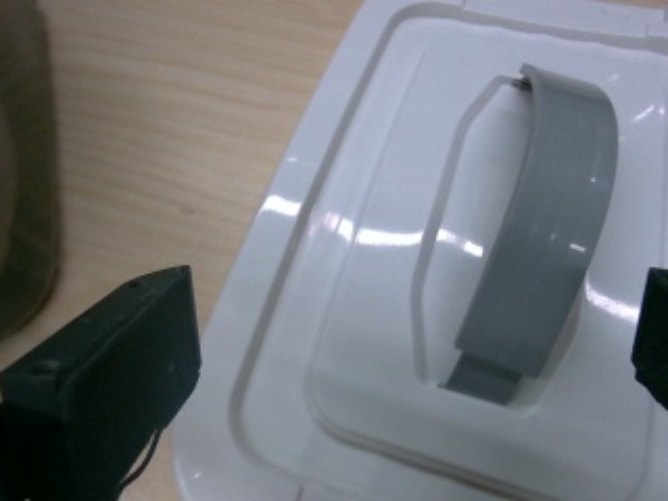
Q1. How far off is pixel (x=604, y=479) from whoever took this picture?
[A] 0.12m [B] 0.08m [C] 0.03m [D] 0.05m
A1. [A] 0.12m

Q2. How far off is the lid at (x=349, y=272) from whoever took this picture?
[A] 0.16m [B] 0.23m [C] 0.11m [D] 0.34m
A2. [A] 0.16m

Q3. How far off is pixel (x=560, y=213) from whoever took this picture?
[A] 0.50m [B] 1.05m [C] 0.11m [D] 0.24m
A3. [C] 0.11m

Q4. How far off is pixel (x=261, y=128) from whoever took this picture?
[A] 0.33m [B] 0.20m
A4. [B] 0.20m

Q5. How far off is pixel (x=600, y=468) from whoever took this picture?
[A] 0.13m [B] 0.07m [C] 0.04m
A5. [A] 0.13m

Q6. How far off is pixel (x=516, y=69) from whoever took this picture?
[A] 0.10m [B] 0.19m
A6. [B] 0.19m

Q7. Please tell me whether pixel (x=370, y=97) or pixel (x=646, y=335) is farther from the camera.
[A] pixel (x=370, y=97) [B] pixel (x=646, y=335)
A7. [A] pixel (x=370, y=97)

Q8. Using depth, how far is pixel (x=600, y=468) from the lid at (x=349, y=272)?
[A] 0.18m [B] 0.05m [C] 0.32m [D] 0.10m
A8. [D] 0.10m

